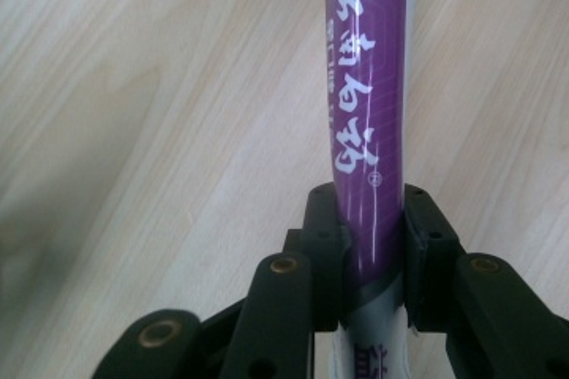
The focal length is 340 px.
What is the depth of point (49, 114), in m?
0.14
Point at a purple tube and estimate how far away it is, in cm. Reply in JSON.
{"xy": [364, 21], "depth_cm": 7.5}
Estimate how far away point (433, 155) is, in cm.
14.5
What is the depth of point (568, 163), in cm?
14.6
